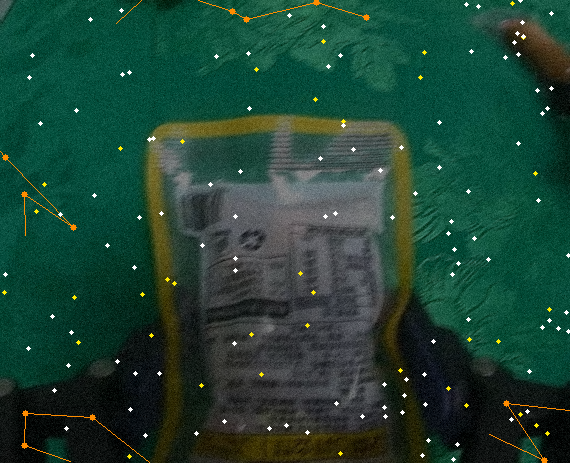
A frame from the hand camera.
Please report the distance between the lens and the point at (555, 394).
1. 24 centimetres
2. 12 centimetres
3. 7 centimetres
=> 3. 7 centimetres
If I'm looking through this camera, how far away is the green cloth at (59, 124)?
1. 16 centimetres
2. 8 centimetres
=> 1. 16 centimetres
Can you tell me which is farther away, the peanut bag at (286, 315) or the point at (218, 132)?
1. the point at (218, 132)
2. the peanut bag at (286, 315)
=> 1. the point at (218, 132)
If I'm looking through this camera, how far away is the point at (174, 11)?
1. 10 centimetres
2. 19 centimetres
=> 2. 19 centimetres
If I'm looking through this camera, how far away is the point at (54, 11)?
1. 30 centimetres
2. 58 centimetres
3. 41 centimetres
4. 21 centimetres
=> 4. 21 centimetres
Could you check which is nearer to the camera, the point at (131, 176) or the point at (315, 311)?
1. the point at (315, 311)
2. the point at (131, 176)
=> 1. the point at (315, 311)
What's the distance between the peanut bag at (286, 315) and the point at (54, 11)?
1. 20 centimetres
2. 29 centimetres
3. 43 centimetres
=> 2. 29 centimetres
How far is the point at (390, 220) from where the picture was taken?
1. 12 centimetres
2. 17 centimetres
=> 1. 12 centimetres
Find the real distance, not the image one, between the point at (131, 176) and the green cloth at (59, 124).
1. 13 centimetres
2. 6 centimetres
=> 2. 6 centimetres
